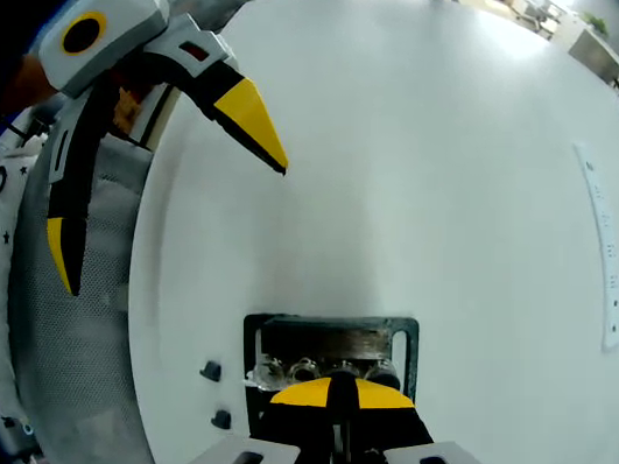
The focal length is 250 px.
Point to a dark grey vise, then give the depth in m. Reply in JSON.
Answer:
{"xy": [331, 328], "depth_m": 0.139}

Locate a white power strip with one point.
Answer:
[605, 248]

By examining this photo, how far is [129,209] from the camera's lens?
0.847ft

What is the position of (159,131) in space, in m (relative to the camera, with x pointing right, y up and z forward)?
(-0.972, 0.671, 1.285)

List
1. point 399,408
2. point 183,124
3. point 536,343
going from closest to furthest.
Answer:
1. point 399,408
2. point 536,343
3. point 183,124

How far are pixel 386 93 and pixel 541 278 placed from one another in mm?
253

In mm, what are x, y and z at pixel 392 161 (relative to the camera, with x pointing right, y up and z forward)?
(74, 66, 211)

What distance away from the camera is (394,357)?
0.542 ft

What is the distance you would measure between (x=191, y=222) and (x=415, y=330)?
22.4 cm

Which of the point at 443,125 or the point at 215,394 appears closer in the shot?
the point at 215,394

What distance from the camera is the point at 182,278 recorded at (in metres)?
0.21

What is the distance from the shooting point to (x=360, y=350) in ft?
0.43

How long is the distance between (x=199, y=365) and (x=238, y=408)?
53 mm

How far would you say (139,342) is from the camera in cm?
20.4

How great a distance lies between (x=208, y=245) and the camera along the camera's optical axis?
0.22m

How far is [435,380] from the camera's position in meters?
0.15

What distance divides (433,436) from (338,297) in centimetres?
15.5

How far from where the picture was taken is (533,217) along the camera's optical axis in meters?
0.17

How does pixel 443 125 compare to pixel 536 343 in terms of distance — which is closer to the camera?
pixel 536 343
